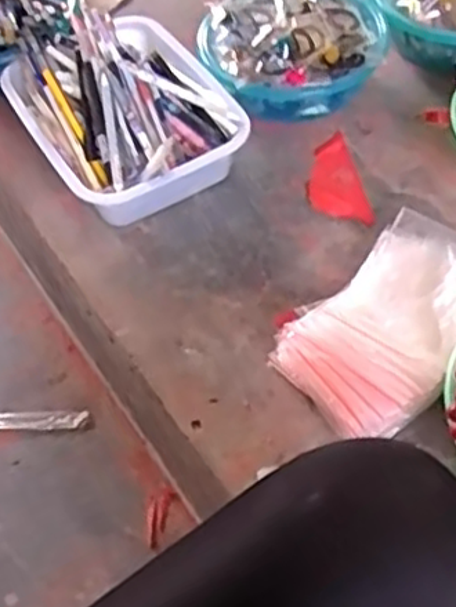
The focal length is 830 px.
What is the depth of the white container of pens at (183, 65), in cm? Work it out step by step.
Opposite edges: (16, 59), (135, 224)
Actual size ≈ 23.5 cm
Size in the image = √((135 - 16)² + (224 - 59)²) = 203 px
Distance = focal length · actual size / size in the image = 830 · 23.5 / 203 = 96.1 cm
